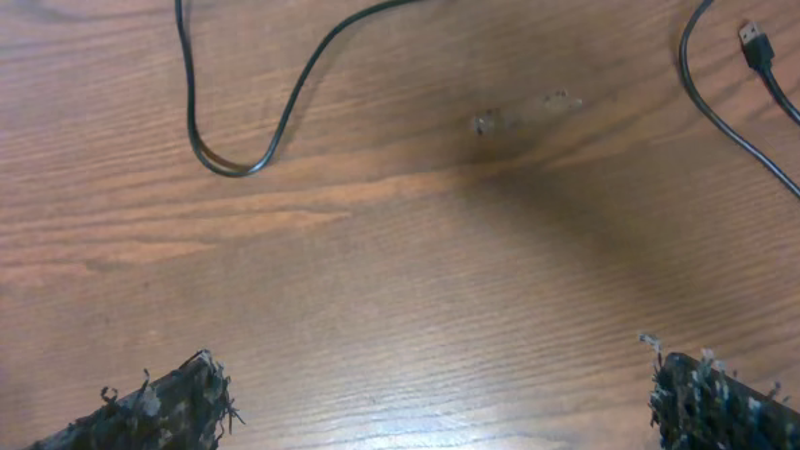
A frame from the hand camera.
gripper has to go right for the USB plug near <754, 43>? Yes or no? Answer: yes
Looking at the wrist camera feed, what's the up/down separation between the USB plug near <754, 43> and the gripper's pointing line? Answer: 0.071 meters up
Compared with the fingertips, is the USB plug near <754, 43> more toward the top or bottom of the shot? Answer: top
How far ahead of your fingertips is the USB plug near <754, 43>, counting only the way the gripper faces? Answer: 0.259 meters
